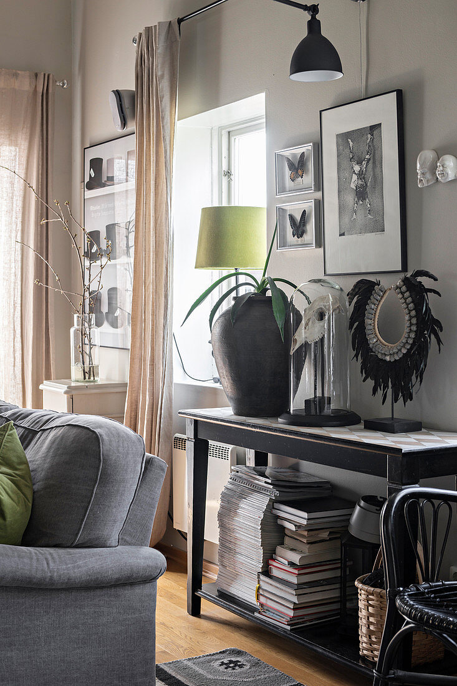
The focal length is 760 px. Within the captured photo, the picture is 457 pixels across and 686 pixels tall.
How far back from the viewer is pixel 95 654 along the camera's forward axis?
1.86 meters

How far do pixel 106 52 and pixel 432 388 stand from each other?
9.66ft

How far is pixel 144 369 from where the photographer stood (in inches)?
143

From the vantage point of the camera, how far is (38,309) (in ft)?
15.0

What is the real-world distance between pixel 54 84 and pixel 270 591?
338 cm

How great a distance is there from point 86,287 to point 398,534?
2.72 m

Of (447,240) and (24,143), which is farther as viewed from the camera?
(24,143)

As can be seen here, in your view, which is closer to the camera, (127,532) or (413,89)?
(127,532)

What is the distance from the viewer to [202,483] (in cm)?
295

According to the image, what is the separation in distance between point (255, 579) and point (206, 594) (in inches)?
11.0

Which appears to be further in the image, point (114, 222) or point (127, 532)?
point (114, 222)

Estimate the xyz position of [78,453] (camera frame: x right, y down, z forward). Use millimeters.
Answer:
(-386, 283, 1956)

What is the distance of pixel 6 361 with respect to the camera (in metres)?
4.52

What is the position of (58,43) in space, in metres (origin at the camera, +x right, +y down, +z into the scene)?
(-1.05, -1.85, 4.70)

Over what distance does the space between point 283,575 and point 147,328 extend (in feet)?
4.88

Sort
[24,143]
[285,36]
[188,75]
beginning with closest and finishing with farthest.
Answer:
1. [285,36]
2. [188,75]
3. [24,143]

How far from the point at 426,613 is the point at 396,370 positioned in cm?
87

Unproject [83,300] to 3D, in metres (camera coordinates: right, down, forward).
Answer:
(-0.79, -0.23, 4.12)

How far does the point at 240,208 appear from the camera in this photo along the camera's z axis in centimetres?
303

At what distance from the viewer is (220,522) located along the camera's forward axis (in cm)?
290

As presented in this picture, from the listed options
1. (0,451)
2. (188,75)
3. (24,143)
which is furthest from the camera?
(24,143)

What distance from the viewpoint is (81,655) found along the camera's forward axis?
1.85m

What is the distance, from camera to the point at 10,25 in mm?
4555
